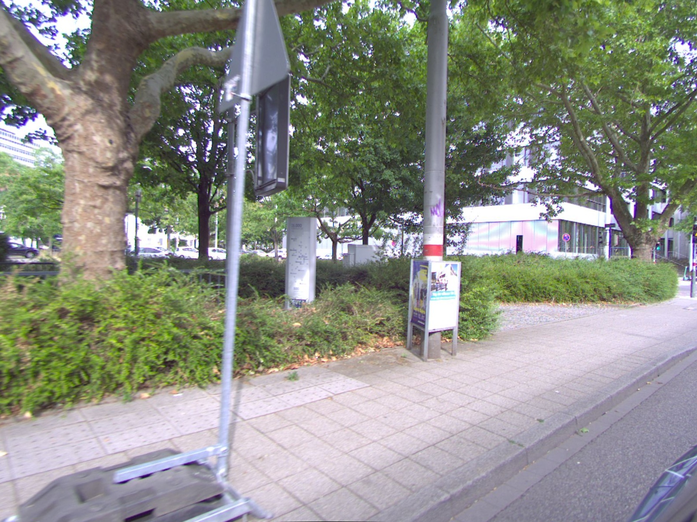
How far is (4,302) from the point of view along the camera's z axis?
11.4 feet

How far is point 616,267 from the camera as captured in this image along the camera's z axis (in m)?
16.5

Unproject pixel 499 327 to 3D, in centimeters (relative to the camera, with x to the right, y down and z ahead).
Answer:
(297, 126, 864)

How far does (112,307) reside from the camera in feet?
12.9

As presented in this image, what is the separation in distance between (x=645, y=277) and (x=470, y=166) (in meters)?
12.5

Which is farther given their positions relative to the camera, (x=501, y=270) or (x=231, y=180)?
(x=501, y=270)

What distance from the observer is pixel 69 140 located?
399 centimetres

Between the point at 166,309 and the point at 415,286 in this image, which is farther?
the point at 415,286

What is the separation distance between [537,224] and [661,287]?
29474 millimetres

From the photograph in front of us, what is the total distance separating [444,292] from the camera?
18.9 feet

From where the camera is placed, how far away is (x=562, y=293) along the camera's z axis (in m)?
14.1

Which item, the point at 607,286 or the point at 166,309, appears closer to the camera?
the point at 166,309

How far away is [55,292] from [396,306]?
4487 mm

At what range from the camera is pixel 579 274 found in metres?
14.7

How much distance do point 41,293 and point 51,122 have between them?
5.09 ft

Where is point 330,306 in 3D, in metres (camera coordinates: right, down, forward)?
(-0.28, 0.66, 6.58)

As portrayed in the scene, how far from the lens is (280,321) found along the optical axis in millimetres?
6586

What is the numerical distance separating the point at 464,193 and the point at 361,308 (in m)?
23.7

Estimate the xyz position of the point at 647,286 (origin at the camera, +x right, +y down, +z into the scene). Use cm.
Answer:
(1061, 86, 1580)

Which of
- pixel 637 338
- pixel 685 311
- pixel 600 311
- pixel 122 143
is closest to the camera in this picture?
pixel 122 143

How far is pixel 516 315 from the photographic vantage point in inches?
424

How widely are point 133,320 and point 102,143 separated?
1656mm

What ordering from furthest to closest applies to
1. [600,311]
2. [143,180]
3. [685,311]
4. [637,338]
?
1. [143,180]
2. [685,311]
3. [600,311]
4. [637,338]
